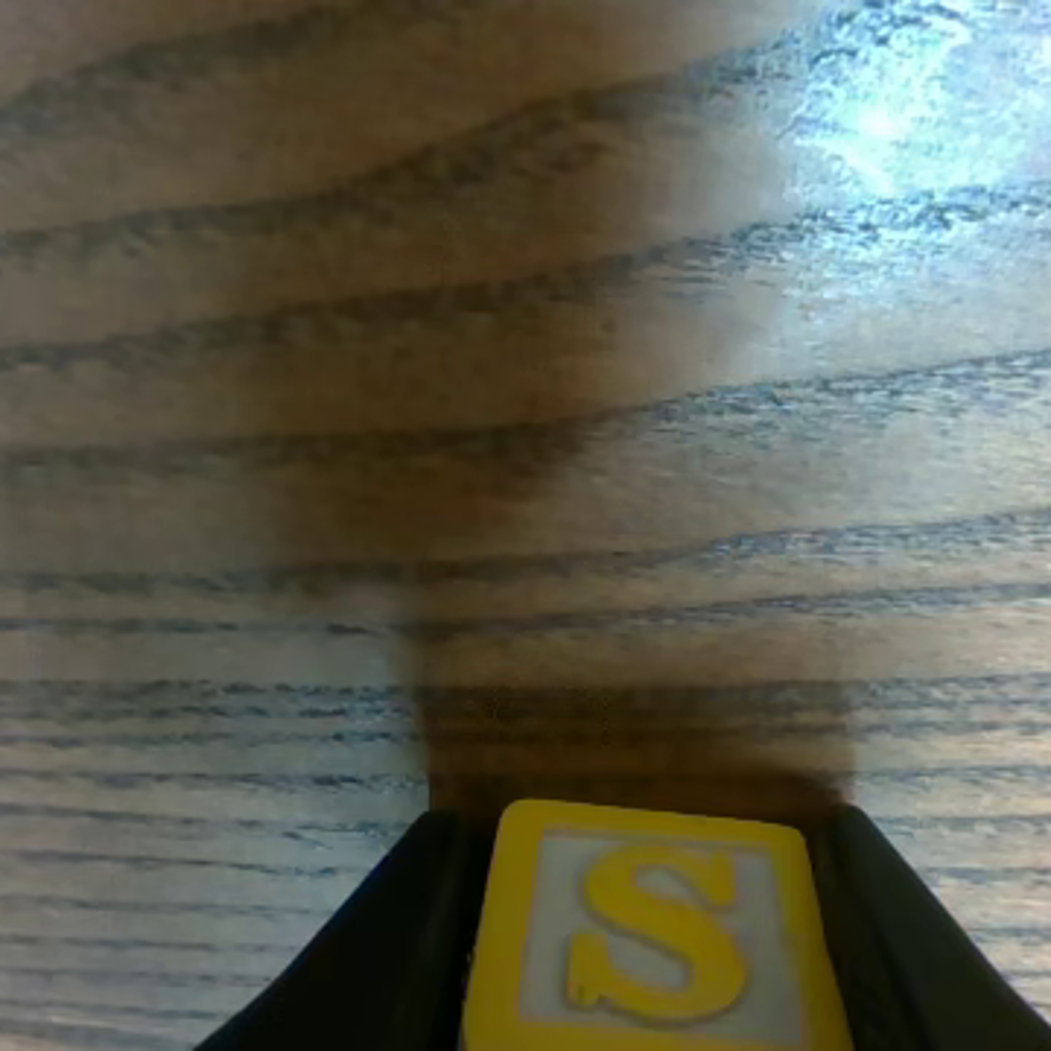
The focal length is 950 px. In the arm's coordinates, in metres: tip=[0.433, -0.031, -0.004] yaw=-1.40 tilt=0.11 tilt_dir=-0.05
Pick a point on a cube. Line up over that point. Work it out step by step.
Cube: pixel (649, 932)
Going straight down, the gripper lands at: (605, 846)
Offset right in the picture ≈ 0.003 m
Offset up in the picture ≈ 0.008 m, ignoring height (the point only appears below the landing spot because of the viewpoint)
Picture right, in the arm's axes = (cos(yaw), sin(yaw)) = (cos(-1.40), sin(-1.40)) = (0.170, -0.985)
Picture up, in the arm's axes = (-sin(yaw), cos(yaw)) = (0.985, 0.170)
Move = offset right · picture right + offset up · picture up = 0.003 · (0.170, -0.985) + 0.008 · (0.985, 0.170) = (0.008, -0.002) m
New position = tip + move = (0.433, -0.031) + (0.008, -0.002) = (0.441, -0.033) m
Distance to move = √(0.008² + (-0.002)²) = 0.008 m
Lined up before moving (within 0.02 m)? 0.008 < 0.02, so yes
